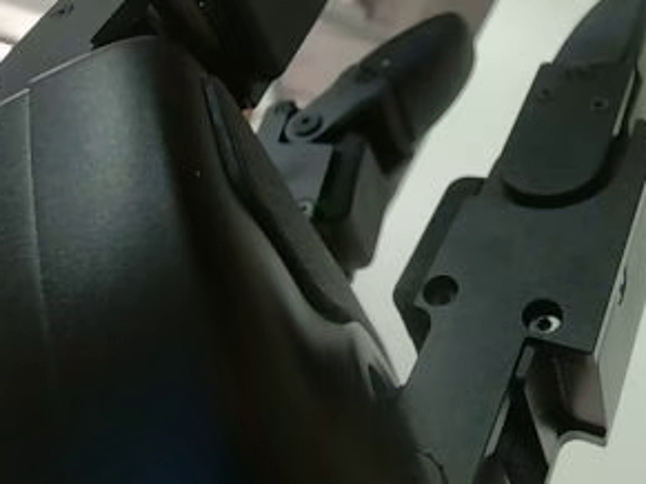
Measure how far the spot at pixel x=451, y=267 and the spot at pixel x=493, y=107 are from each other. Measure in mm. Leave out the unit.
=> 433
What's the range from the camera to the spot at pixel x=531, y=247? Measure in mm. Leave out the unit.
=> 65
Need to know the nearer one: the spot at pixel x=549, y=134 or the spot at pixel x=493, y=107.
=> spot at pixel x=549, y=134
